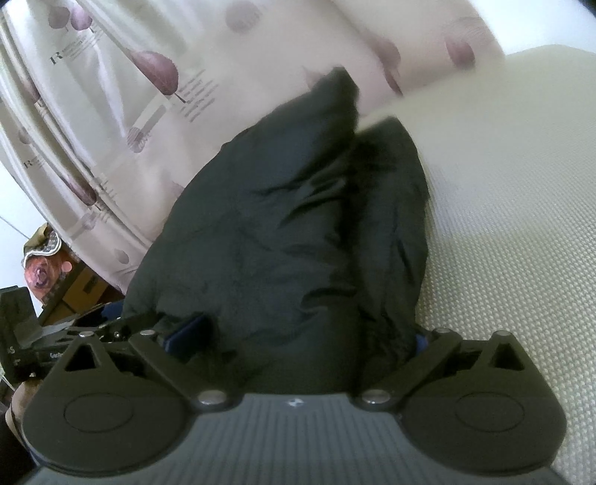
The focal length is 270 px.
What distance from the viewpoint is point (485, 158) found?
0.648ft

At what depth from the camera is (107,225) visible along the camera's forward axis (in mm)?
827

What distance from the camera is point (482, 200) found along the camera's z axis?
17.3 centimetres

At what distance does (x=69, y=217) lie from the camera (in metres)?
0.931

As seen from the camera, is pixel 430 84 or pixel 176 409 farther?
pixel 430 84

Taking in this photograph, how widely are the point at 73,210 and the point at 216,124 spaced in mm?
890

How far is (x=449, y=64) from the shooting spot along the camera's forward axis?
0.382 m

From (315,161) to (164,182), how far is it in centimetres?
74.7

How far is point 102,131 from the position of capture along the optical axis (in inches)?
25.79

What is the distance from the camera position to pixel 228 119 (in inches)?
22.74

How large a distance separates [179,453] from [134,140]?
872 millimetres

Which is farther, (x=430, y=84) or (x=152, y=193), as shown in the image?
(x=152, y=193)

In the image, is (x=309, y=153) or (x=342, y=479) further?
(x=309, y=153)

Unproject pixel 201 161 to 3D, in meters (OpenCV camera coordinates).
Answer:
(-0.250, -0.234, 0.702)

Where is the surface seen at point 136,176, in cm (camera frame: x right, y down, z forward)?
(-49.2, -22.2, 74.5)

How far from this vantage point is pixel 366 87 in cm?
48.4

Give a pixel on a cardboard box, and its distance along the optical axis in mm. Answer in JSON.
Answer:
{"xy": [80, 287], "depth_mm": 953}

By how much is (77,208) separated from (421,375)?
1315mm
